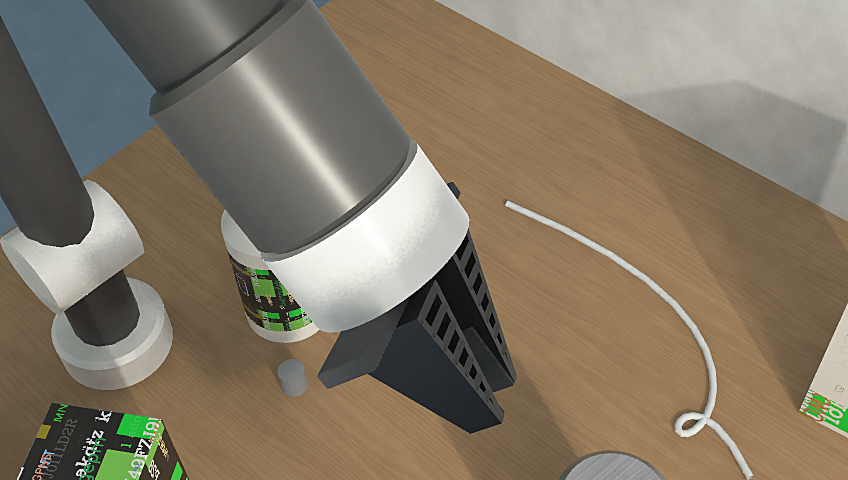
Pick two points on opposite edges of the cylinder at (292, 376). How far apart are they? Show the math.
Physical size ≈ 2.6 cm
Endpoints: (288, 360), (297, 395)
Size in the image = √((297 - 288)² + (395 - 360)²) = 36 px
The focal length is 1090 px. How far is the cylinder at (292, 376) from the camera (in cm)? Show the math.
Distance from the camera = focal length × physical size / size in the image = 1090 × 2.6 / 36 = 78.7 cm
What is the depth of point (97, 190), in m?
0.710
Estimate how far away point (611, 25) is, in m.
0.903
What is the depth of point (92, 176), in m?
0.920
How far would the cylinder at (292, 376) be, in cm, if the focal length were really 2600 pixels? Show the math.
Distance from the camera = focal length × physical size / size in the image = 2600 × 2.6 / 36 = 187.8 cm
